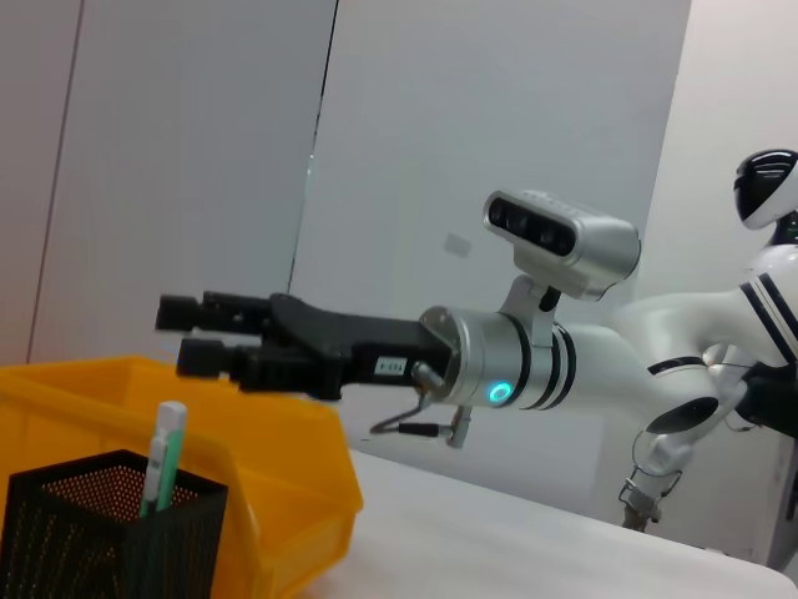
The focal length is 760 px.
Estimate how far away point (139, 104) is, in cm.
62.6
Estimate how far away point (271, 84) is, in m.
0.818
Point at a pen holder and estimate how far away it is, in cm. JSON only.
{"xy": [75, 525], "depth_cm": 33.2}
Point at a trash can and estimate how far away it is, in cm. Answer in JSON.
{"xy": [288, 463], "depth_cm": 55.7}
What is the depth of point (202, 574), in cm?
37.9
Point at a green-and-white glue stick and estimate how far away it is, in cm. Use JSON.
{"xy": [163, 456], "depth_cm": 38.9}
